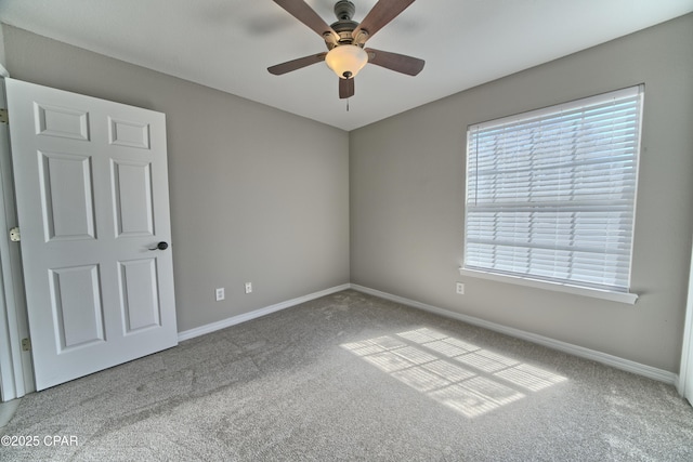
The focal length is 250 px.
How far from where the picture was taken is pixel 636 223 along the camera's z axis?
6.00ft

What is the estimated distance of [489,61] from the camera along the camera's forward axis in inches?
82.7

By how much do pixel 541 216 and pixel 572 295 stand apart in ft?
2.29

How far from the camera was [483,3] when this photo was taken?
1.52m

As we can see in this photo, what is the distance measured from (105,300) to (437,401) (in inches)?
99.9

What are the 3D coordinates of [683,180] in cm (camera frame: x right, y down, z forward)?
(225, -34, 167)

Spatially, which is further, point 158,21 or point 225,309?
point 225,309

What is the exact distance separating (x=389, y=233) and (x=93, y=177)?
2943 millimetres

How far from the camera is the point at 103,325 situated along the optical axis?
193 cm

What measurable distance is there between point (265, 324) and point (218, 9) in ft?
8.74

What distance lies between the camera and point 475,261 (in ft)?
8.75

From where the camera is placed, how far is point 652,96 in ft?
5.74

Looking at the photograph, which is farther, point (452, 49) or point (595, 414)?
point (452, 49)

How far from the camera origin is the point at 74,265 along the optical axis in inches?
71.5

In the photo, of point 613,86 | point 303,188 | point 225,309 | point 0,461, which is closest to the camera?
point 0,461

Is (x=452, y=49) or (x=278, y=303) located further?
(x=278, y=303)

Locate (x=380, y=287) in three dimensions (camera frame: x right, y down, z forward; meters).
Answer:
(0.49, 0.80, 3.58)

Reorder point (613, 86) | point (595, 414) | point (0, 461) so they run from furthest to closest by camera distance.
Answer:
point (613, 86), point (595, 414), point (0, 461)

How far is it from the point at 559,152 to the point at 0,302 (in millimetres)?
4218

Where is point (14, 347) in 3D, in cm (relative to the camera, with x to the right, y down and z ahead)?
(-219, 77, 166)

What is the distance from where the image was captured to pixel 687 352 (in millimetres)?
1614

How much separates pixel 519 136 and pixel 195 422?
131 inches

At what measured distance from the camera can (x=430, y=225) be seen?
9.79 ft
